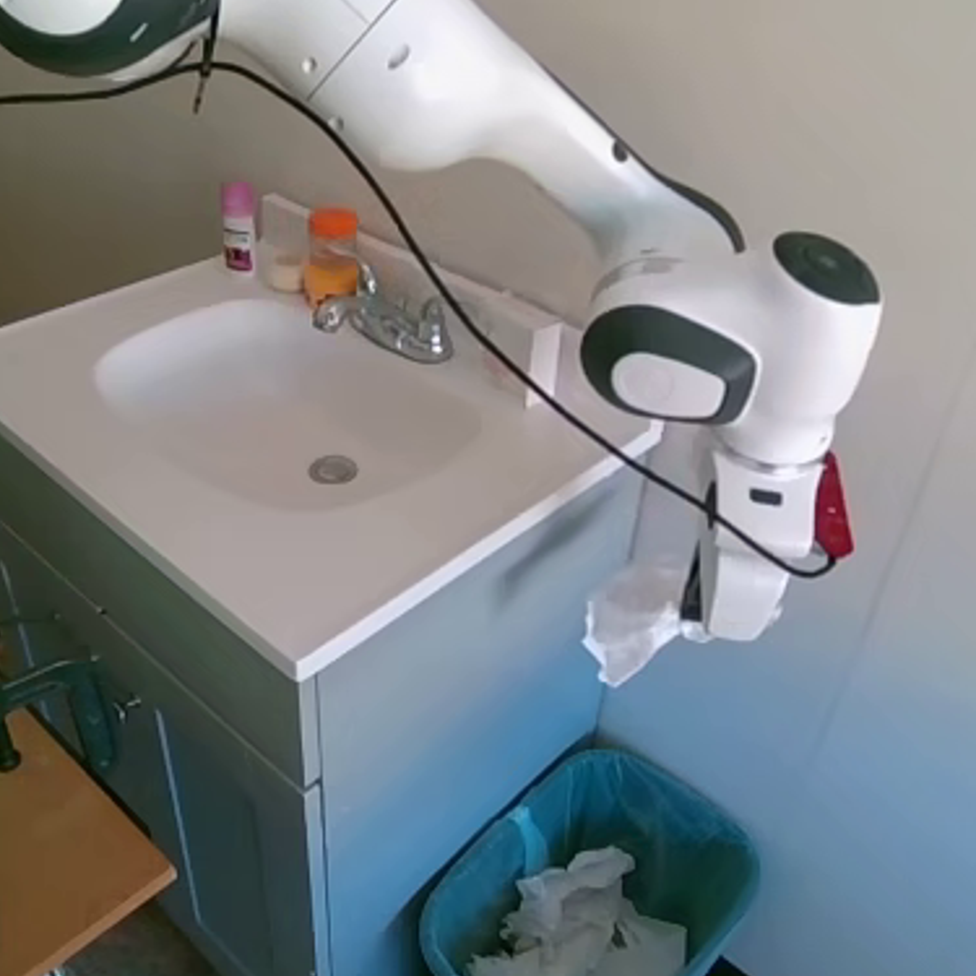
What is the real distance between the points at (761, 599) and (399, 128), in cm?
37.6
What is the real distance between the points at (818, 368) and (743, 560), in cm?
13.5
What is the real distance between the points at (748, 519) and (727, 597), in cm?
5.8
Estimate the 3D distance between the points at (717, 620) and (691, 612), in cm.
13.5
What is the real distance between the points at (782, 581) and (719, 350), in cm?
16.5
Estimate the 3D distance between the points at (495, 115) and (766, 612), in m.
0.361
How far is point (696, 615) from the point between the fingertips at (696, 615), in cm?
1.5
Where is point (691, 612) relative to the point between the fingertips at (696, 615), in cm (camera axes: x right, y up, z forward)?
-0.8, 0.4, -1.6
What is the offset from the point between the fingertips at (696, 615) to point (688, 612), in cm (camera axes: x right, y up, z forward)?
-1.0, 0.4, -1.6
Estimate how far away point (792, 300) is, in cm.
58.7
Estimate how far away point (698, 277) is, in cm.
61.0
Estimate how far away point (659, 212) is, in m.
0.677
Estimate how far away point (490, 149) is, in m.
0.637
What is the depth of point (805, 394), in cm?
61.9
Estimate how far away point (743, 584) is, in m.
0.666
